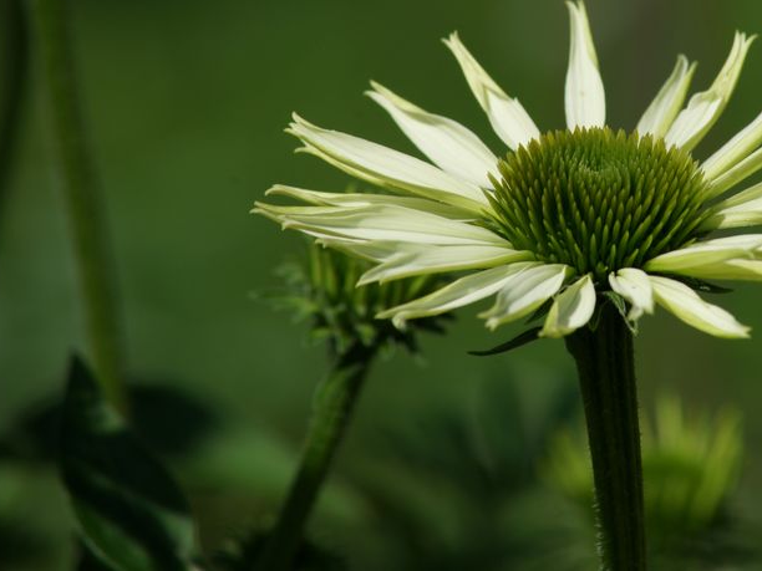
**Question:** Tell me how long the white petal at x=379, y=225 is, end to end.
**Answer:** 3.3cm

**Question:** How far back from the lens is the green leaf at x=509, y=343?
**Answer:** 27.3cm

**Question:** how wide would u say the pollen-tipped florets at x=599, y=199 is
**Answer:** 3.0cm

